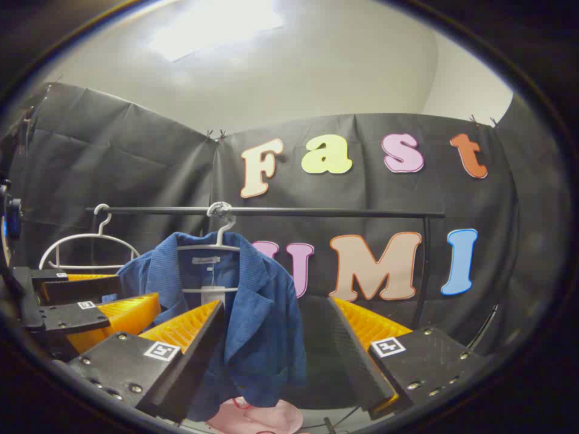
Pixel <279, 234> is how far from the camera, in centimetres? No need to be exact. Pixel <279, 234> sits about 85 cm away.
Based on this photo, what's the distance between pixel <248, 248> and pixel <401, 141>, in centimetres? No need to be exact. That's roughly 86 cm.
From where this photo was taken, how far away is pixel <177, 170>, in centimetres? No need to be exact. 89 cm from the camera.
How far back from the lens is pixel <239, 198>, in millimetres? Estimated at 994 mm.
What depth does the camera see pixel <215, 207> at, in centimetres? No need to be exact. Its depth is about 34 cm.
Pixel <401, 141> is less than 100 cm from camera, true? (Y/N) Y
